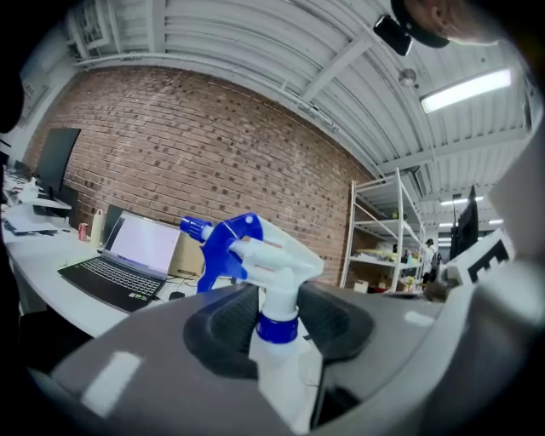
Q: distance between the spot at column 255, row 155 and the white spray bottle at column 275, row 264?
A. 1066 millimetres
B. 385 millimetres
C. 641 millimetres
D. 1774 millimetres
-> A. 1066 millimetres
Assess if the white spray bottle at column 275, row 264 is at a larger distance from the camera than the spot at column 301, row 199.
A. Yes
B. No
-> B. No
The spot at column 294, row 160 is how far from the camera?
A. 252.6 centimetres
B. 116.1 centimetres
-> B. 116.1 centimetres
